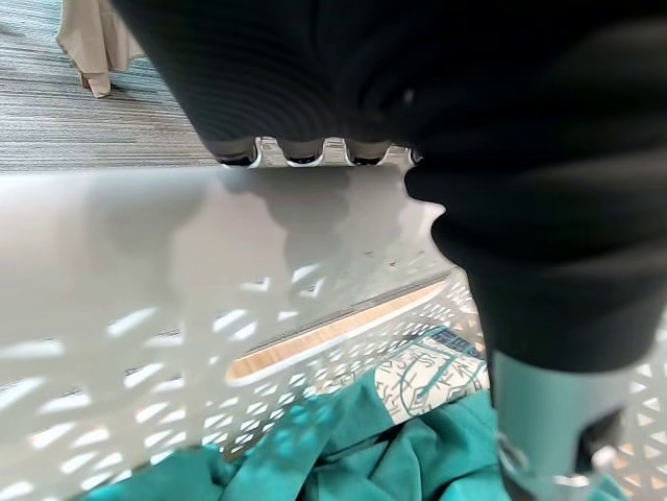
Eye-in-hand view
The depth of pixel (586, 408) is 6.5 cm.
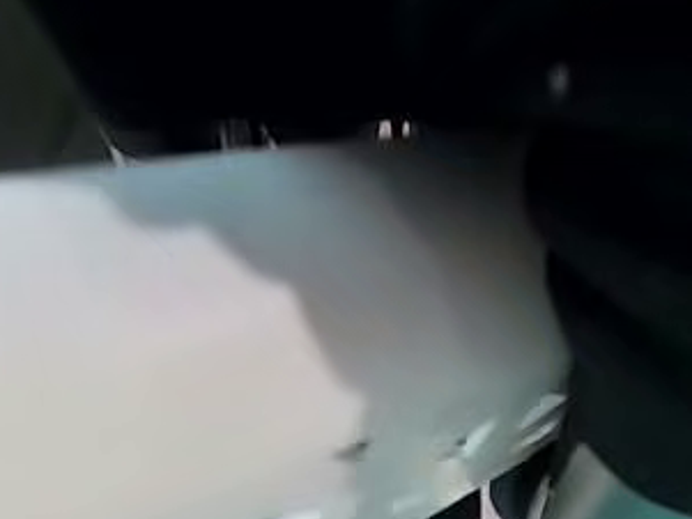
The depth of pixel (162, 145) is 8.8 cm.
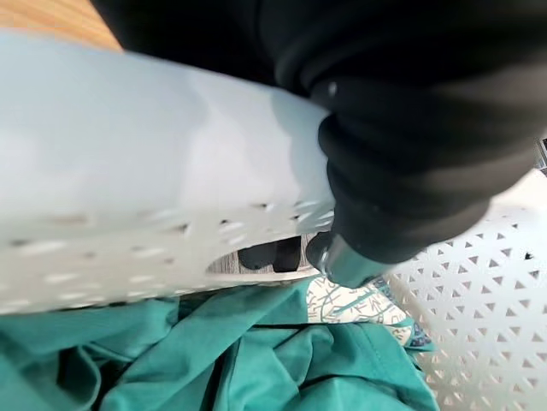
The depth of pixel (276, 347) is 14.5 cm.
